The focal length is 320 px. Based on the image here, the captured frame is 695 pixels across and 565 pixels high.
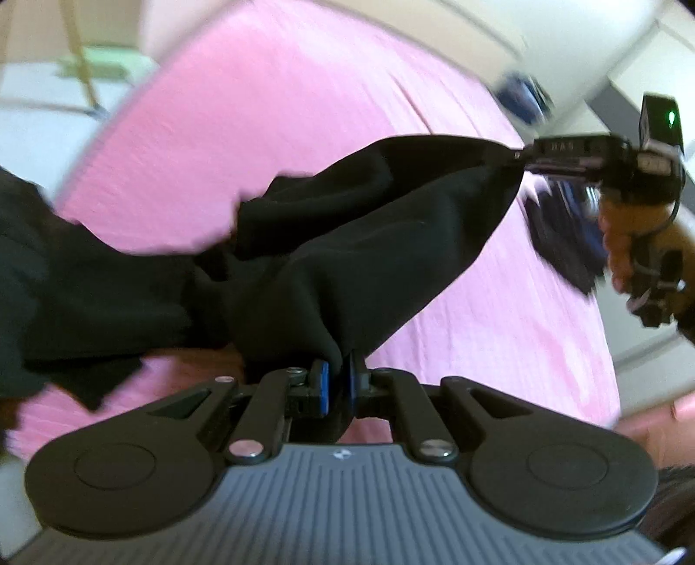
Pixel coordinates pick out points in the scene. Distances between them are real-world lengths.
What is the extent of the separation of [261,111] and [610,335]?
7.096 ft

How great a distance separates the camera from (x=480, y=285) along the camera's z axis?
626mm

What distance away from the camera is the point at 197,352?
0.320 m

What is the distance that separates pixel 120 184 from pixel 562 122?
261.3 cm

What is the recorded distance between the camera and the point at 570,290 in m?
0.858

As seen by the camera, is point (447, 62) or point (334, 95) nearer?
point (334, 95)

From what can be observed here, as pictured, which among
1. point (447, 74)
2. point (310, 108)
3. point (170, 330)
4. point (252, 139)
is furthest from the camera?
point (447, 74)

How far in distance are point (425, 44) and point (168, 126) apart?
172.8 cm

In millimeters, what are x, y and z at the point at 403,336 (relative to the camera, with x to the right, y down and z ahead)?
(84, 75, 483)

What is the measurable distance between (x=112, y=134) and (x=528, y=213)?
1100 millimetres

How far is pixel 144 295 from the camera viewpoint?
0.301 meters

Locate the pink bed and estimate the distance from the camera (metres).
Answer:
[269,113], 0.583 metres

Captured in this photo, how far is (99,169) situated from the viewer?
37.0 centimetres

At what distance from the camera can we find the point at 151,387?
28.0 centimetres

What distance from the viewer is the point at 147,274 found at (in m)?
0.311

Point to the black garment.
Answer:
(348,244)

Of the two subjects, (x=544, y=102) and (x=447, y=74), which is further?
(x=544, y=102)

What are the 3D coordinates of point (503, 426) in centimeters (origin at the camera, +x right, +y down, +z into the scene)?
(3.9, 3.5, 6.9)

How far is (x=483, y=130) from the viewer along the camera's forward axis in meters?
1.103
